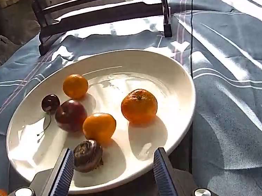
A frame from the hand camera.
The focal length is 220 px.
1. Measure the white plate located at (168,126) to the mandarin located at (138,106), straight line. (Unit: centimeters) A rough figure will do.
The estimated distance from the mandarin located at (138,106) to the white plate located at (168,126) is 4 centimeters.
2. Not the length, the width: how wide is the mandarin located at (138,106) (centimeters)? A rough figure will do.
The estimated width of the mandarin located at (138,106) is 4 centimeters.
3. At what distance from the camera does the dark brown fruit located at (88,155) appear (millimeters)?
From the viewpoint of this photo, the dark brown fruit located at (88,155) is 206 millimeters away.
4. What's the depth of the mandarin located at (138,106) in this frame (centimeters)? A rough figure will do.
The camera is separated from the mandarin located at (138,106) by 24 centimeters.
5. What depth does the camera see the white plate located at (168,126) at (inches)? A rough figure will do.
The white plate located at (168,126) sits 9 inches from the camera.
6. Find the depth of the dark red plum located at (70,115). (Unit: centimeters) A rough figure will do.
The camera is separated from the dark red plum located at (70,115) by 26 centimeters.
